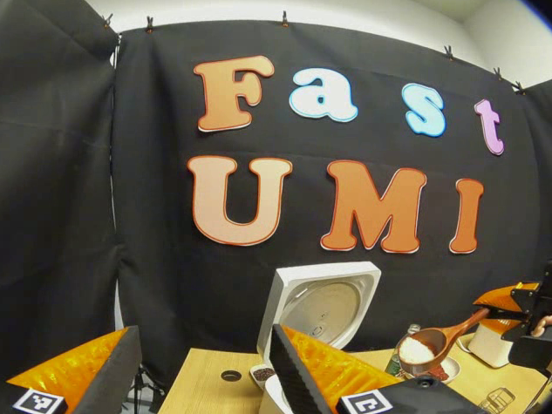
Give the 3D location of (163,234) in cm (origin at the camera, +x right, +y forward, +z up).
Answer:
(-38.2, 89.2, -10.6)

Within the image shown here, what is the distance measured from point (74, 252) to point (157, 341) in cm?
54.5

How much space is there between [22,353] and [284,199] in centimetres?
86.3

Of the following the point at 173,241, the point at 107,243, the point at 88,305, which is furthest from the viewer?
the point at 173,241

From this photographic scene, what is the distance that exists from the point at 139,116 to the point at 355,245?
87.4 cm

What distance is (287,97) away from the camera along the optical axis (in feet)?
2.836

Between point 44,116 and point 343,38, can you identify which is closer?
point 44,116

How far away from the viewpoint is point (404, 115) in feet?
2.798

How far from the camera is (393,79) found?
0.854 metres

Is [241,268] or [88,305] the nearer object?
[88,305]

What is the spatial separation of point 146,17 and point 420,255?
4.854ft

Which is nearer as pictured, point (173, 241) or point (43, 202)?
point (43, 202)

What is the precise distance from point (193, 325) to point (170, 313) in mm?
103

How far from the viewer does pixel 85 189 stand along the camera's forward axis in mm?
668

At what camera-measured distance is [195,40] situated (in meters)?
0.857

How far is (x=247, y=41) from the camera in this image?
862mm

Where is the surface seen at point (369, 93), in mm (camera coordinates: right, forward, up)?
(344, 856, 432)

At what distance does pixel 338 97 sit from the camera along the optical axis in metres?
0.858

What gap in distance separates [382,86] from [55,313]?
4.135ft

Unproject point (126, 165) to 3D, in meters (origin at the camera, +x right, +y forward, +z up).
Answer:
(-0.499, 0.840, 0.168)

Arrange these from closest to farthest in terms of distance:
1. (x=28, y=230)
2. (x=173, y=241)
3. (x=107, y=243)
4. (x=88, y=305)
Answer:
(x=28, y=230)
(x=88, y=305)
(x=107, y=243)
(x=173, y=241)

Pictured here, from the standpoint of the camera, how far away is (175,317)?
93.6 cm

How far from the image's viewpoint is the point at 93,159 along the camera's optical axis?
718 mm
